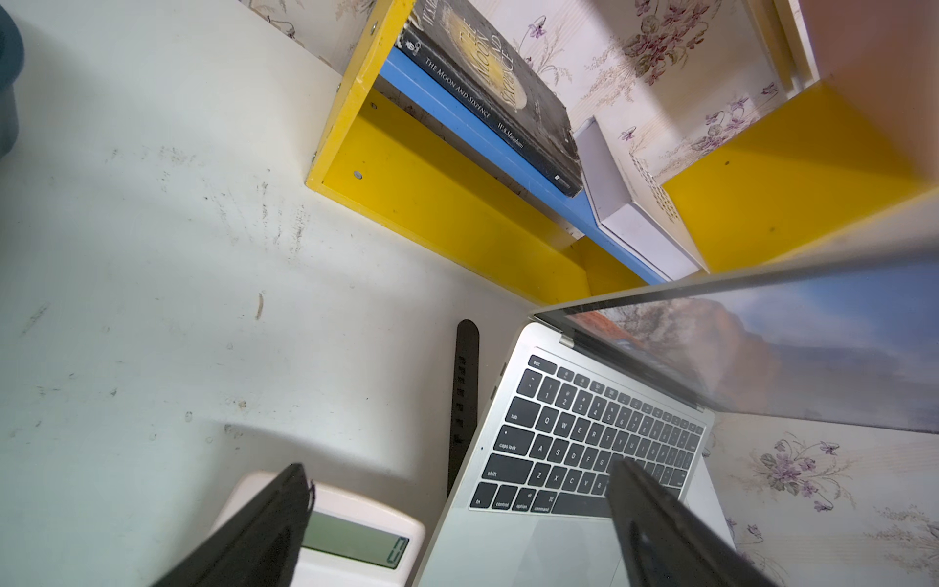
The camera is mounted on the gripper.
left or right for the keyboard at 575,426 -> Right, I think.
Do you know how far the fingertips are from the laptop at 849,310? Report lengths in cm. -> 14.5 centimetres from the fingertips.
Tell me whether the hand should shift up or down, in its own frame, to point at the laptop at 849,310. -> In the end effector's frame, pointing straight at the laptop at 849,310 requires the gripper to move up.
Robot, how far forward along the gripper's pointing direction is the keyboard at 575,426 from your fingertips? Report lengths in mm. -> Something like 107 millimetres.
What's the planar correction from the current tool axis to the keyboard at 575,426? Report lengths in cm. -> The gripper should go 8.0 centimetres right and 10.2 centimetres down.
